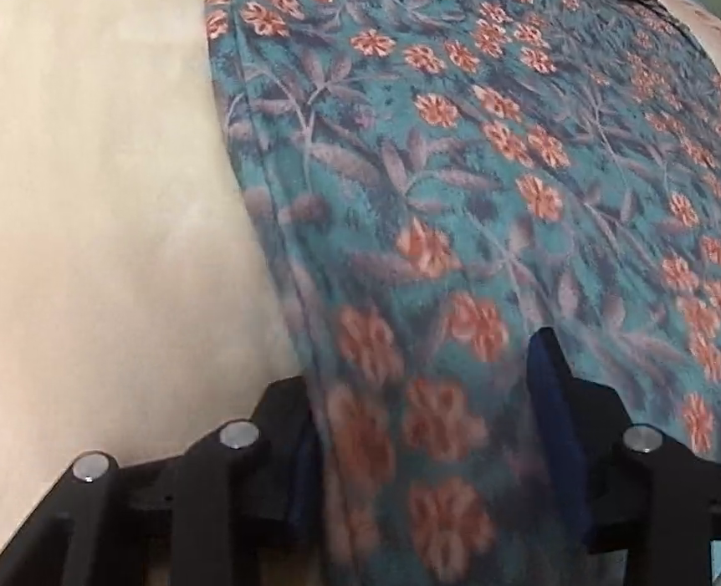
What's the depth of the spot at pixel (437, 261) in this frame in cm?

About 12.6 cm

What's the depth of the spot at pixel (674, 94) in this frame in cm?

About 27.4 cm

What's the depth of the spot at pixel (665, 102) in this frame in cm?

About 25.8 cm

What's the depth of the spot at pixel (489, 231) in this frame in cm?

About 13.7 cm

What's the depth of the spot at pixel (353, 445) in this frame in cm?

About 9.7 cm

